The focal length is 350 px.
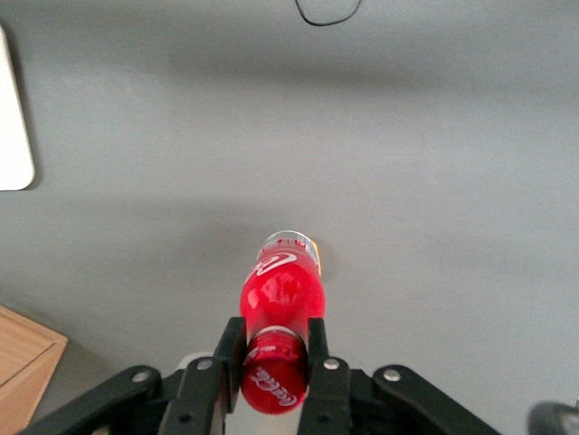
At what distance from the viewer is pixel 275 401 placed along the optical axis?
13.2 centimetres

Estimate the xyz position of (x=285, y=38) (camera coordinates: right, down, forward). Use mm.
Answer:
(-12, -267, 516)

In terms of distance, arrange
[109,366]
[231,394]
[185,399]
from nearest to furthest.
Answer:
[185,399] → [231,394] → [109,366]

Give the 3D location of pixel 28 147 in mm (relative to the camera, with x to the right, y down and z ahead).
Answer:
(-428, -114, 557)

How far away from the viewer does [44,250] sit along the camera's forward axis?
0.601 metres

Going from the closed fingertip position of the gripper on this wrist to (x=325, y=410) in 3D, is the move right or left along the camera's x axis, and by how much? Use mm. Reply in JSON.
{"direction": "right", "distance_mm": 17}

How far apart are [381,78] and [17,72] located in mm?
558

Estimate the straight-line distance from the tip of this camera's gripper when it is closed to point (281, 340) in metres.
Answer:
0.018

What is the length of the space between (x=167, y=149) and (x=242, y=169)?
12.4 cm

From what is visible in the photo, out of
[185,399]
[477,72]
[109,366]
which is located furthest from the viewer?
[109,366]

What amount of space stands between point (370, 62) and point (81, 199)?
515mm

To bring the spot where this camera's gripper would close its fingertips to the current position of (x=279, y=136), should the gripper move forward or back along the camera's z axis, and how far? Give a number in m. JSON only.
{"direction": "forward", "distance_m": 0.395}

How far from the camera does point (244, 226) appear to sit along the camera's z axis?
585 millimetres

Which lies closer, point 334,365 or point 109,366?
point 334,365

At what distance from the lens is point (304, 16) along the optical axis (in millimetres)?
509

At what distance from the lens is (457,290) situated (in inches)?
23.99

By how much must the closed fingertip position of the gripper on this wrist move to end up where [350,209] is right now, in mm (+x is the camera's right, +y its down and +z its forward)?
(104, -67, 422)

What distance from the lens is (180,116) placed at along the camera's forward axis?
1.786 feet

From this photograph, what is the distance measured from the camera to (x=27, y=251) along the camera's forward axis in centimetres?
60.1

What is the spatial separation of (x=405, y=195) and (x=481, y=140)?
14.4cm

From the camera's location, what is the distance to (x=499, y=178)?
1.842 feet

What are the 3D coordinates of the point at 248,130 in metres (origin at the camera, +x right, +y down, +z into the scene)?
(-0.071, -0.138, 0.548)

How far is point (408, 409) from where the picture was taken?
0.088 meters

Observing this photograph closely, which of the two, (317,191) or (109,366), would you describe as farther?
(109,366)

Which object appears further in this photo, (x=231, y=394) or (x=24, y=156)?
(x=24, y=156)

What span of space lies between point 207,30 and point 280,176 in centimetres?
24.2

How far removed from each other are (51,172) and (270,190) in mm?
362
